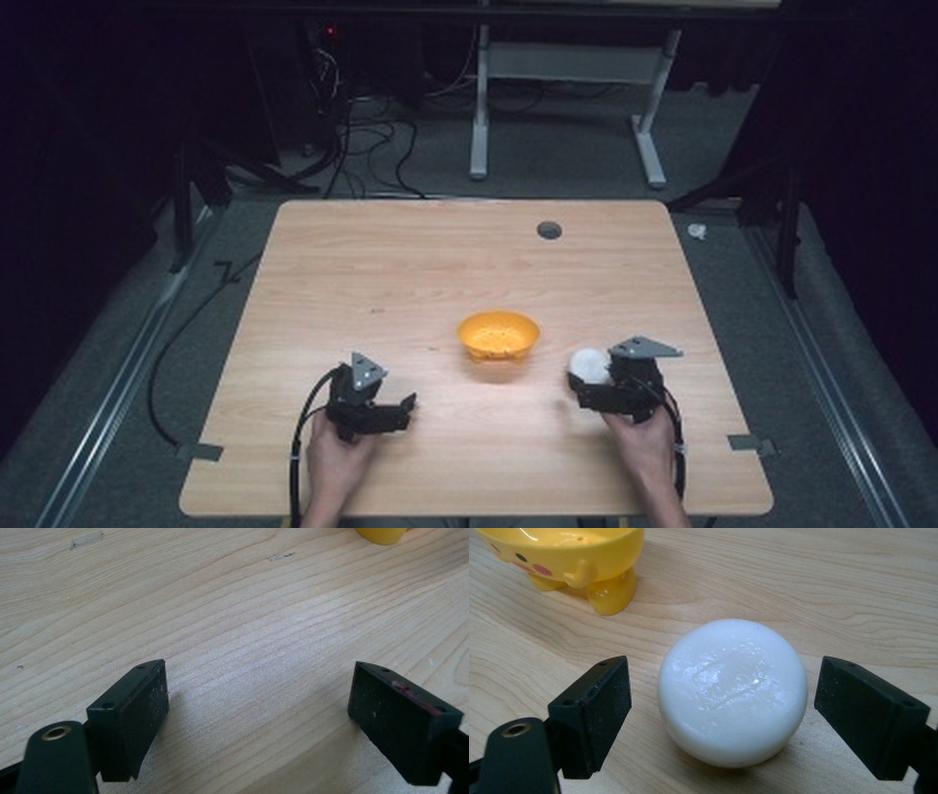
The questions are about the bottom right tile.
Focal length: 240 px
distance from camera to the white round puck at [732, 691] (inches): 3.8
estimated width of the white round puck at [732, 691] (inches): 2.4
